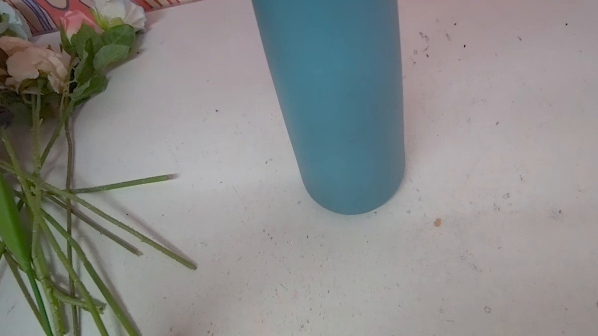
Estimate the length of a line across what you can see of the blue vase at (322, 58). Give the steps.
Real size ~ 8.0 cm
Edges: (267, 62), (400, 53)
Apparent size = sqrt((400 - 267)**2 + (62 - 53)**2) = 133 px
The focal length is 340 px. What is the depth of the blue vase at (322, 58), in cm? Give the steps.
Distance = focal length * real size / apparent size = 340 * 8.0 / 133 = 20.5 cm
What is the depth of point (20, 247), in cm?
36.9
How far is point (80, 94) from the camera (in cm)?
47.6
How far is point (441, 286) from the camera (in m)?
0.286
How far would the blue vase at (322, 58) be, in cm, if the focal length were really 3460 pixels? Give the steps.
Distance = focal length * real size / apparent size = 3460 * 8.0 / 133 = 208.1 cm
